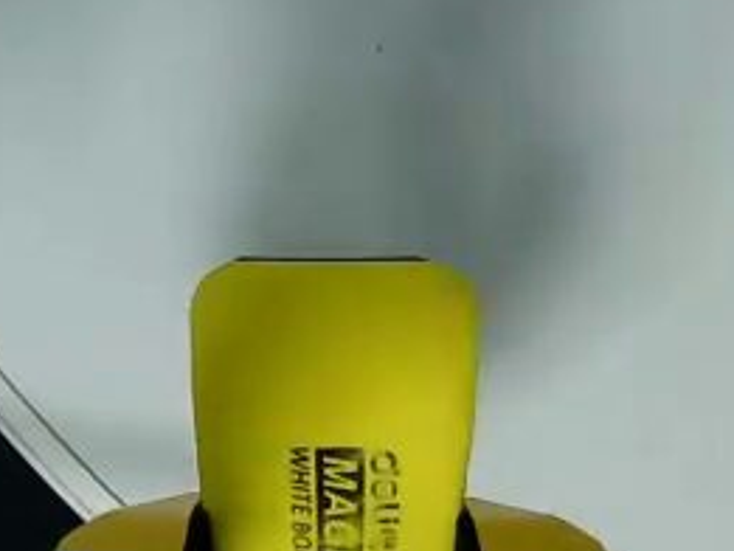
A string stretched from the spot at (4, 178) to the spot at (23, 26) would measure 5 cm.
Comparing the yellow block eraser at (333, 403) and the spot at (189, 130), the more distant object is the spot at (189, 130).
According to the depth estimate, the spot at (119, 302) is 17 cm from the camera.
